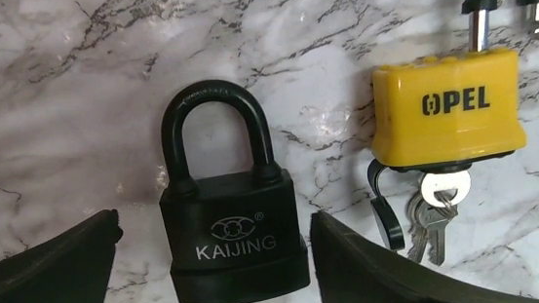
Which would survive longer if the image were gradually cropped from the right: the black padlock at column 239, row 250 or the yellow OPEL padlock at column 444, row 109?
The black padlock

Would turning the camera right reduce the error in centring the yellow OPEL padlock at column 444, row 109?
Yes

